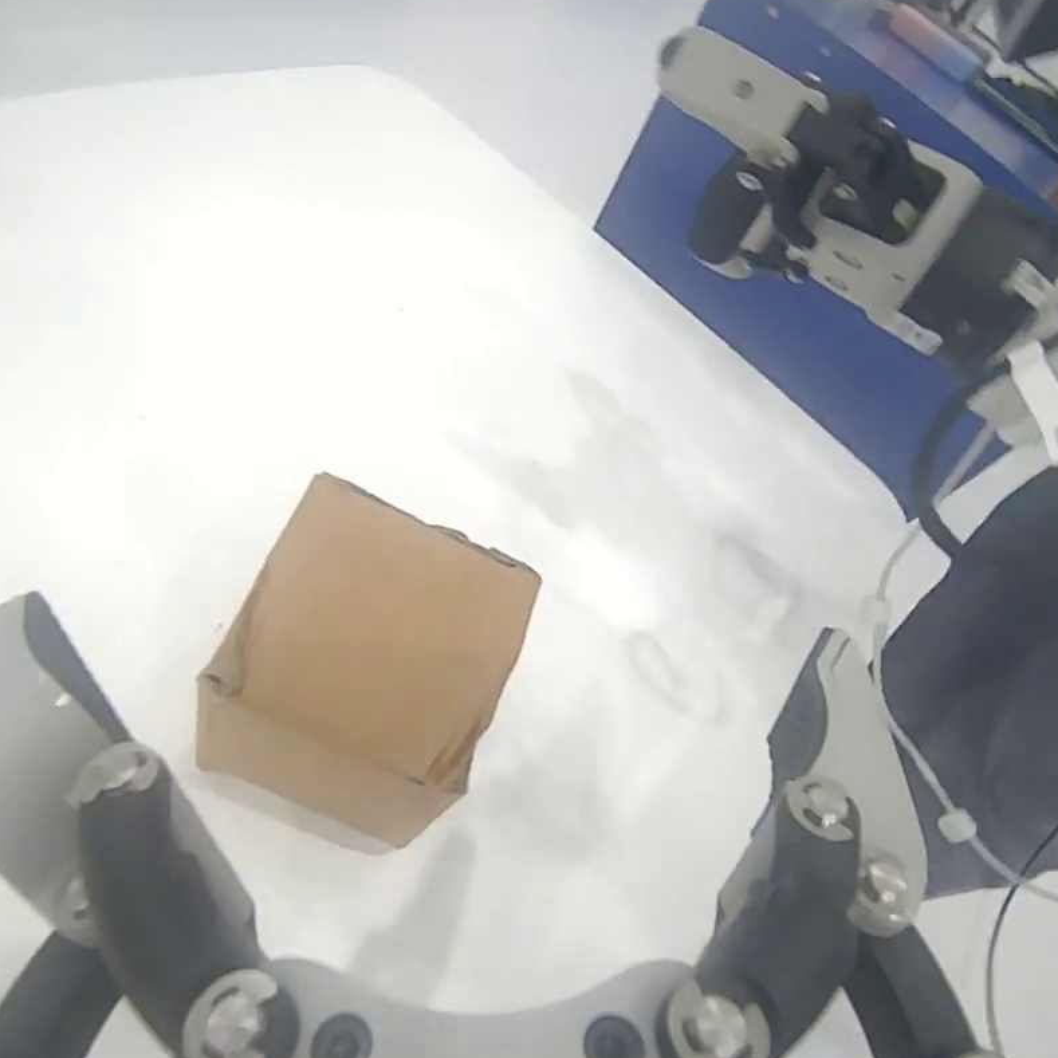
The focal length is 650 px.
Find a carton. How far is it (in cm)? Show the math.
Location: (369, 661)
Edge pixels: (239, 611), (492, 714)
Size in the image = √((492 − 239)² + (714 − 611)²) = 273 px
Real size ≈ 7.5 cm
Distance = focal length × real size ÷ size in the image = 650 × 7.5 ÷ 273 = 17.9 cm
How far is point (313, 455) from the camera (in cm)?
31.7
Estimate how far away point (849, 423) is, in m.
0.494
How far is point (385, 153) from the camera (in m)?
0.473
